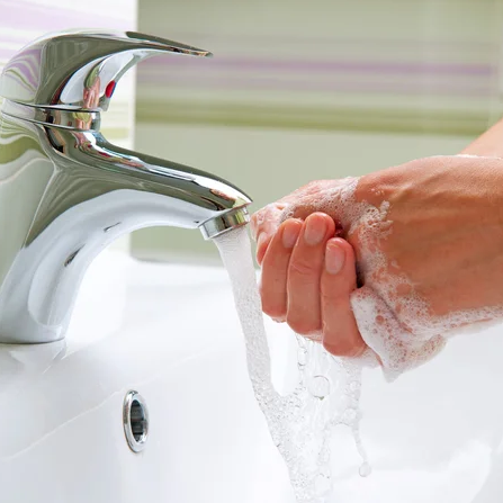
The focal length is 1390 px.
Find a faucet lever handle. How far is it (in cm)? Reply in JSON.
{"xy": [80, 68], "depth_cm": 66.6}
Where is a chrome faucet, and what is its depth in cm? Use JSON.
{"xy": [72, 186], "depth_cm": 68.6}
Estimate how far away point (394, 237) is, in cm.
75.3
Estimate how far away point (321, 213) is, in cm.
77.5
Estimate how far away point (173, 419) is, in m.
0.764
